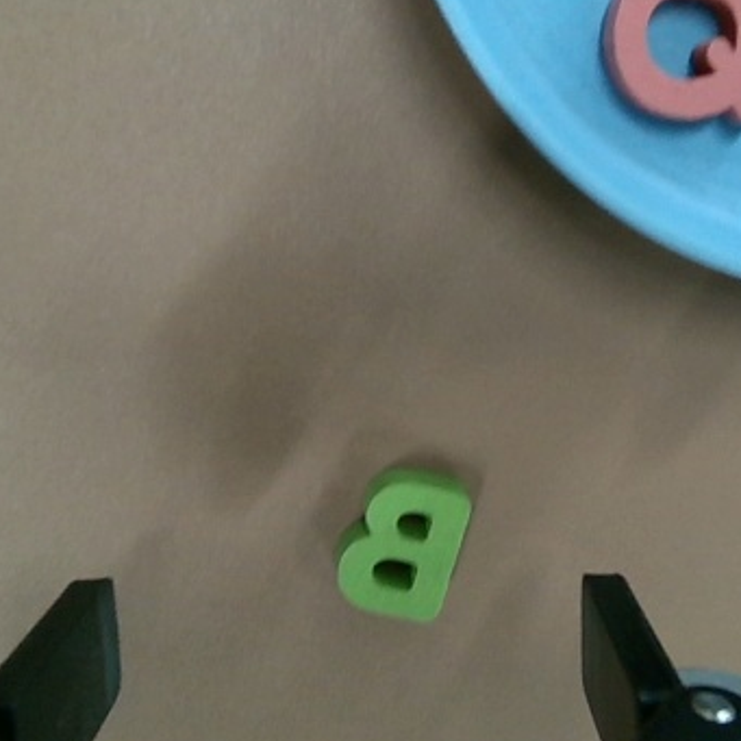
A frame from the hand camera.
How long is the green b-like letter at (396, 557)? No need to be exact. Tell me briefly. around 0.03 meters
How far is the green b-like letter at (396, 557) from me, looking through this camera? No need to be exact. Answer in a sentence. That's 0.18 meters.
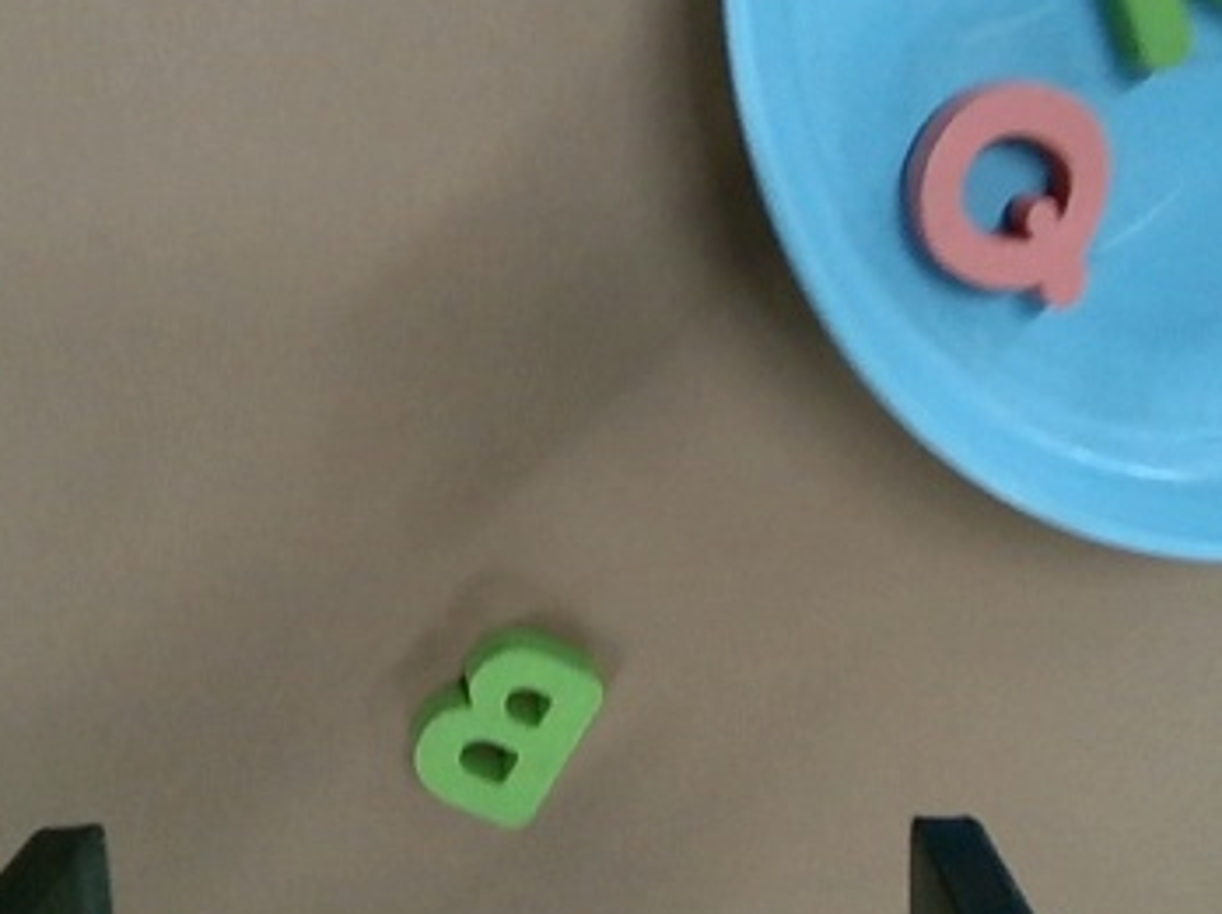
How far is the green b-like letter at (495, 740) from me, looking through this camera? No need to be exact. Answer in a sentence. That's 0.23 meters.
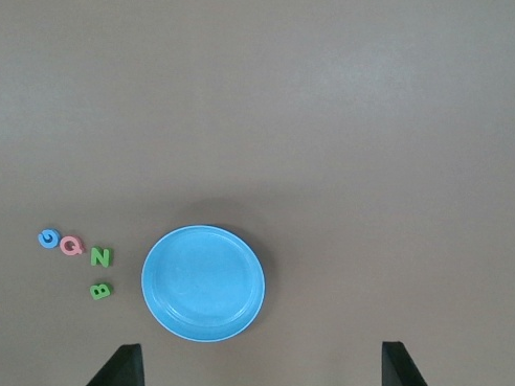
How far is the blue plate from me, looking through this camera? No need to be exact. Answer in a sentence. That's 0.67 meters.
